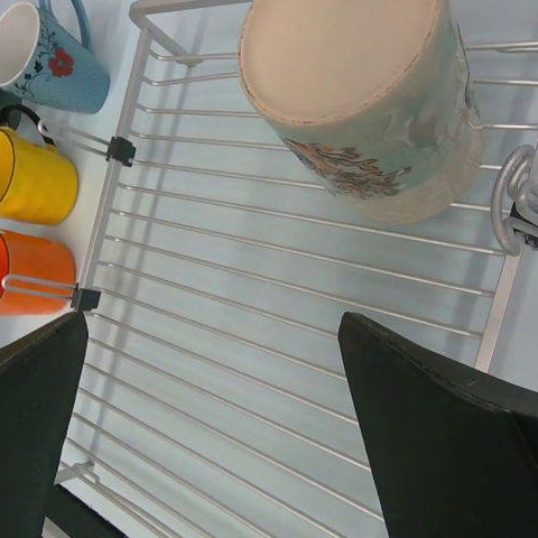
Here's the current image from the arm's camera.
1. Sweeping left in the camera image, does the gripper travel away from or toward the cup at (37, 62)?
toward
2. If this image were split down the middle into two tiles, which tile would hold the cup at (37, 62), right or left?
left
